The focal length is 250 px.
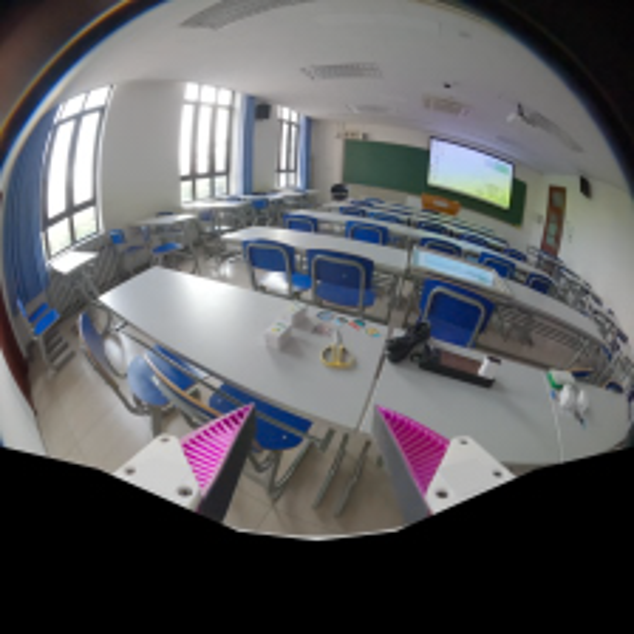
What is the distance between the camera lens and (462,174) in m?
4.951

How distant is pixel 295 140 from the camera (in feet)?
18.222

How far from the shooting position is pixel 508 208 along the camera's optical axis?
4763 mm

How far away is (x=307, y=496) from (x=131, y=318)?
1.100m

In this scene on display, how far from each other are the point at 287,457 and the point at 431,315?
1060 millimetres

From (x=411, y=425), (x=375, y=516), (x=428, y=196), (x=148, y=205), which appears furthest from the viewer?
(x=428, y=196)

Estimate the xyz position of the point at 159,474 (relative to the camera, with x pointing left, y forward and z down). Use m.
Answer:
(0.058, 0.062, 0.059)

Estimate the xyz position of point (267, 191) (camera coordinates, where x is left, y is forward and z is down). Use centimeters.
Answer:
(114.1, 507.8, -285.5)

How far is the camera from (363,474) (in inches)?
42.57

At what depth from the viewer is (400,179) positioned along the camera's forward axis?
18.913 feet

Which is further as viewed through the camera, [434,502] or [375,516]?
[375,516]

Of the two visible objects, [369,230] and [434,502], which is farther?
[369,230]

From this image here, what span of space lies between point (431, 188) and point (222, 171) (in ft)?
17.147

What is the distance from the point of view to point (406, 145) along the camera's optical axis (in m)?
5.208

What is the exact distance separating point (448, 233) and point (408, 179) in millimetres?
4215

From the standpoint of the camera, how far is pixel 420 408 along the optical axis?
49.0cm

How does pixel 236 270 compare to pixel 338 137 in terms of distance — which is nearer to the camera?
pixel 236 270

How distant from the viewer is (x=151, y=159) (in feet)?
7.702

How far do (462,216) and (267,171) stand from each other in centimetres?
518.6

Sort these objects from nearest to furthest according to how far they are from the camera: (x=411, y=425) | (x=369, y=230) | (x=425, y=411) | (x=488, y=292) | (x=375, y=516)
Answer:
(x=411, y=425) < (x=425, y=411) < (x=375, y=516) < (x=488, y=292) < (x=369, y=230)

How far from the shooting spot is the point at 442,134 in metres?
4.546

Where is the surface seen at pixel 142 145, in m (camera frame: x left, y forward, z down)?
(2.430, 2.075, -2.370)

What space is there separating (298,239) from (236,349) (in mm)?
1122
